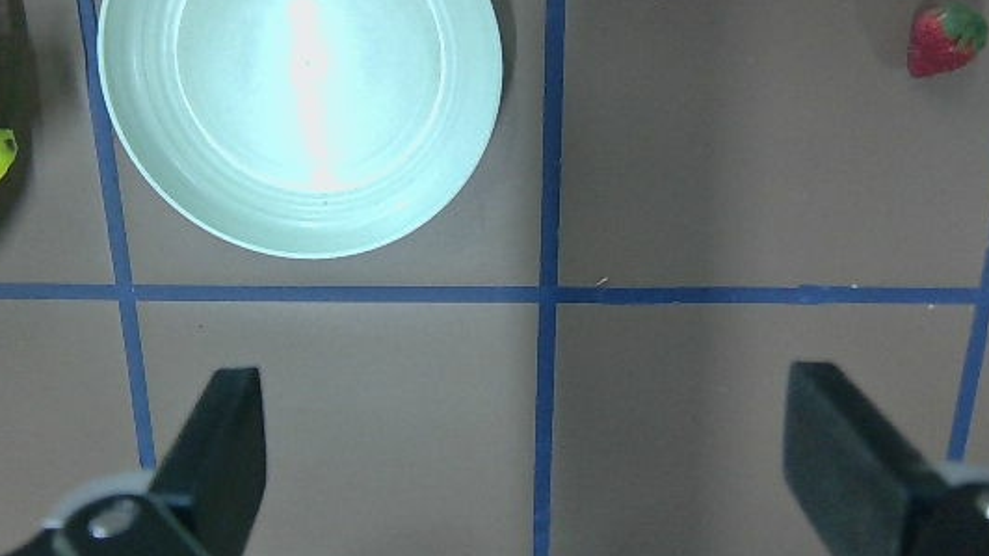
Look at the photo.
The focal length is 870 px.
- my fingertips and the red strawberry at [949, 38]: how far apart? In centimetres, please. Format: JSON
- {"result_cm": 34.2}
